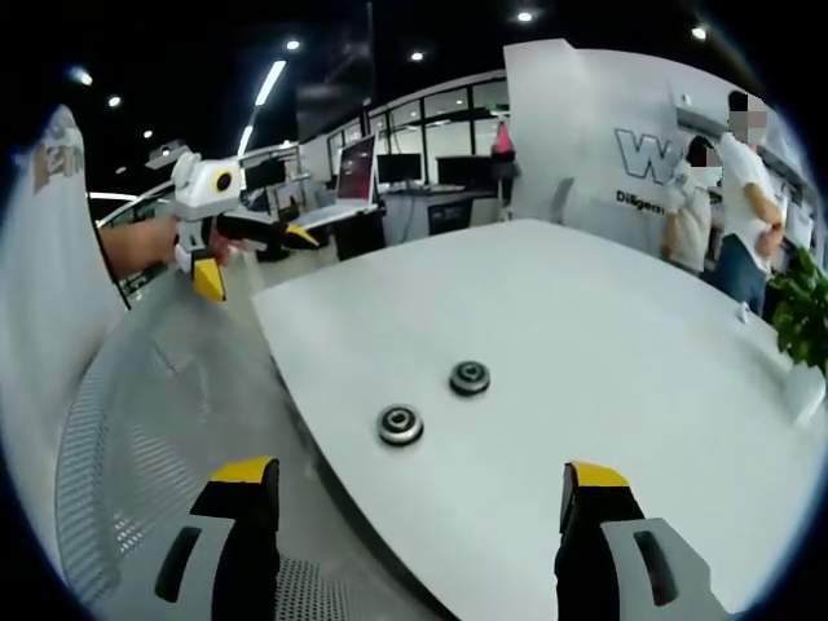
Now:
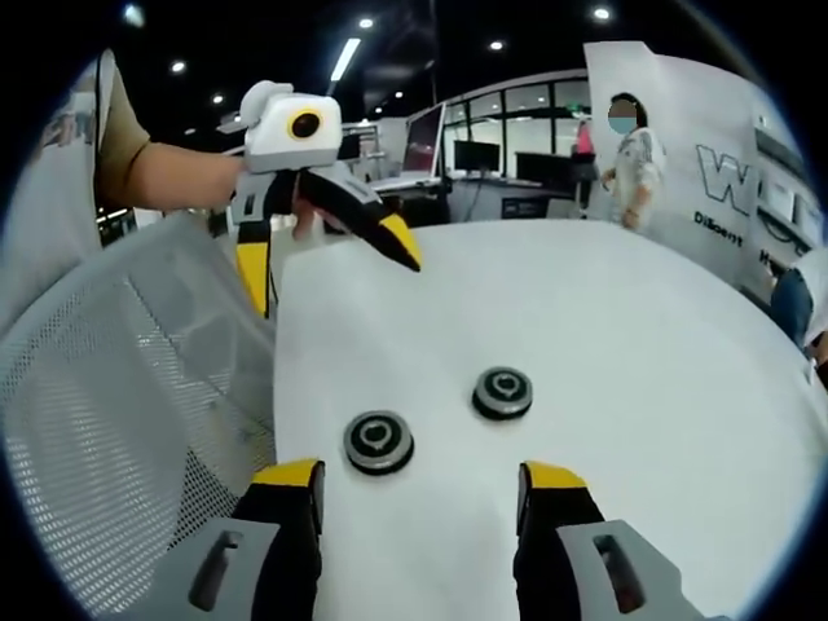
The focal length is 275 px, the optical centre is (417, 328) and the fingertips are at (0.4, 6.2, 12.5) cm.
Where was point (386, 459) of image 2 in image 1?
[409, 433]
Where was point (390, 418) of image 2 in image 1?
[405, 408]
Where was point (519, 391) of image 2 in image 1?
[480, 375]
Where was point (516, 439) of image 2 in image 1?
[484, 407]
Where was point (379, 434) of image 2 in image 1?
[400, 418]
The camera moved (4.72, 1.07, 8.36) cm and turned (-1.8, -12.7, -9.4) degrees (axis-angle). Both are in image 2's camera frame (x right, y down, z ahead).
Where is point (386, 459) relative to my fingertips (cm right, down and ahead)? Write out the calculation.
Match in image 1: (409, 433)
Lens distortion: small
With the camera's turn undone = (409, 433) rotated by (1.8, 12.7, 9.4) degrees = (454, 427)
Shift in x = 454 - 386 = 68 px
Pixels from centre = 454 - 417 = 37 px
Depth = (focal length * move right - pixels from centre * move ahead) / shift = (275 * 4.72 - 37 * 8.36) / 68 = (1298 - 309.32) / 68 = 988.68 / 68 = 14.5 cm
Right of the camera ~ -1.8 cm
Down from the camera ~ 7.5 cm
From the fingertips = (right, down, depth) - fingertips = (-1.8, 7.5, 14.5) - (0.4, 6.2, 12.5) = (-2.2, 1.3, 2.0) cm
Between the fingers? no
